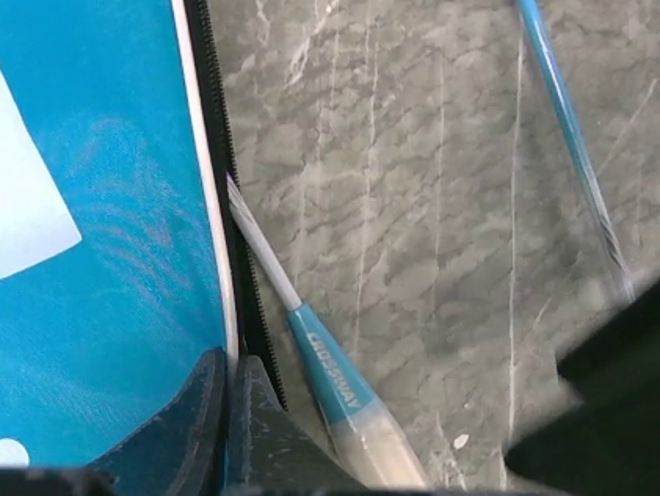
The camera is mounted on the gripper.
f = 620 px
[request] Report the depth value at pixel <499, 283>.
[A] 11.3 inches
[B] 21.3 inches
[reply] [A] 11.3 inches
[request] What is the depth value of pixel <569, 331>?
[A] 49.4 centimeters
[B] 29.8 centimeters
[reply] [B] 29.8 centimeters
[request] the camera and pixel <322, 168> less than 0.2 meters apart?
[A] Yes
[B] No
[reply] [B] No
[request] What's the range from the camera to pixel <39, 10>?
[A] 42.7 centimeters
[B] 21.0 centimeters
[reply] [B] 21.0 centimeters
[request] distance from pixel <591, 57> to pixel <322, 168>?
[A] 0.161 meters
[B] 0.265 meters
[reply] [A] 0.161 meters
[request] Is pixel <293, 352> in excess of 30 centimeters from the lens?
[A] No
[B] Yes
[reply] [A] No
